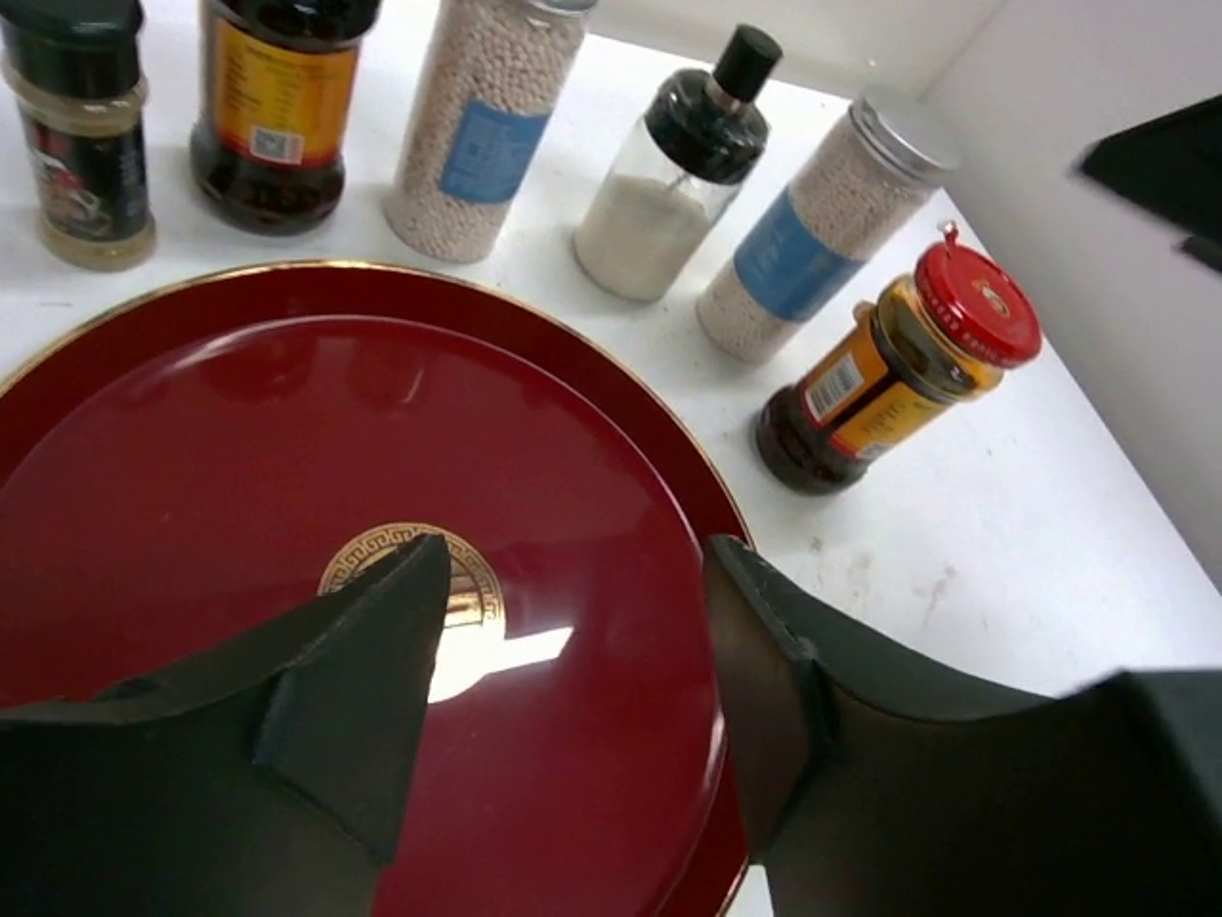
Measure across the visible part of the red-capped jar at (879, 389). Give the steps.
True size ≈ 14.2 cm
Edge pixels: (781, 478), (1007, 276)
Apparent size = √((1007 - 781)² + (478 - 276)²) = 303 px
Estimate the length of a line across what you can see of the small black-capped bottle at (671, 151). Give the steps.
True size ≈ 6.0 cm
Edge pixels: (634, 127), (736, 194)
Apparent size = √((736 - 634)² + (194 - 127)²) = 122 px
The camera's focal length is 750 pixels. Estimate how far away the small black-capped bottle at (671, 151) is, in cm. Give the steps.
Distance from the camera = focal length · true size / apparent size = 750 · 6.0 / 122 = 36.9 cm
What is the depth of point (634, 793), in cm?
28.1
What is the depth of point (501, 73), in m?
0.297
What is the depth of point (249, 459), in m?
0.282
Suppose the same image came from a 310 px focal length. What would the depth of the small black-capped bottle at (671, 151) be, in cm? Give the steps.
Distance from the camera = focal length · true size / apparent size = 310 · 6.0 / 122 = 15.2 cm
